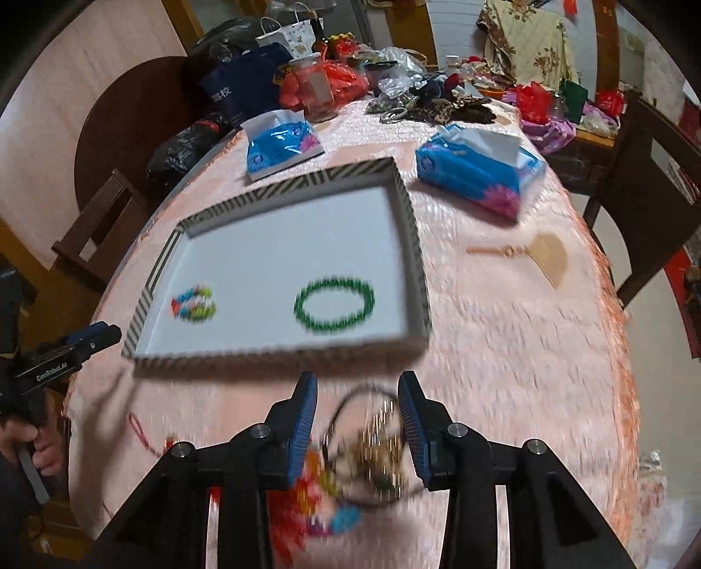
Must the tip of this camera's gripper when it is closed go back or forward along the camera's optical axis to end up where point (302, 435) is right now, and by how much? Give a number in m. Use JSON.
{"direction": "back", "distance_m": 0.044}

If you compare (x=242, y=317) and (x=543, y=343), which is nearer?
(x=543, y=343)

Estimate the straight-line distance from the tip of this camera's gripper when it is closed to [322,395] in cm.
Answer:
7.2

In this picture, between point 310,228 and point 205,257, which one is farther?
point 205,257

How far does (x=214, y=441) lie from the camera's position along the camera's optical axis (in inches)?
7.47

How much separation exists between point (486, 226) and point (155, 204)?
1087 mm

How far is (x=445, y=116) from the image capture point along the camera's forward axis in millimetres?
372

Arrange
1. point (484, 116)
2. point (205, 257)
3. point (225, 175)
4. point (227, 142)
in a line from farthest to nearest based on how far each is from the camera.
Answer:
point (227, 142) > point (225, 175) > point (484, 116) > point (205, 257)

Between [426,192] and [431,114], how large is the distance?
0.847 ft

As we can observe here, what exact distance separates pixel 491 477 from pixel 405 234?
0.735 ft

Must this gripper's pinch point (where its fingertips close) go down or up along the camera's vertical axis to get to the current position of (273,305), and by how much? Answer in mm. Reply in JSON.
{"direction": "up", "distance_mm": 41}

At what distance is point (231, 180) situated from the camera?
445 millimetres

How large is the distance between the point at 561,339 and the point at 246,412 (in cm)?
25.9

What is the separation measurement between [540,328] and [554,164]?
5.563 feet

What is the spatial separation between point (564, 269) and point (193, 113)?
1.527m

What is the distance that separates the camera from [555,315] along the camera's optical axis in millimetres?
176

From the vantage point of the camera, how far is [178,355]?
0.197m

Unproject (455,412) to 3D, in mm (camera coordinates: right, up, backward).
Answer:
(69, -69, -163)

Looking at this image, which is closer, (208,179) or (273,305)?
(273,305)

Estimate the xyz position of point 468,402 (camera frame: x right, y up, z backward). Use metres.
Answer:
(0.079, -0.063, -0.164)

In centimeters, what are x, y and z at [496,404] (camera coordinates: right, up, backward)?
(9.8, -6.4, -15.8)

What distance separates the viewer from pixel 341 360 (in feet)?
0.645

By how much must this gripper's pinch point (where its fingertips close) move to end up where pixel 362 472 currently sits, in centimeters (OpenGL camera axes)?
(0.6, -7.0, -2.6)

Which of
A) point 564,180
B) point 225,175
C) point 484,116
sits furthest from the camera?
point 564,180

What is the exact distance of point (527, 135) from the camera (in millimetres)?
1017

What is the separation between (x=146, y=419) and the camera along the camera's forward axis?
0.216 metres

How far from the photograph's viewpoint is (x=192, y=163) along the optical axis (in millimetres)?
700
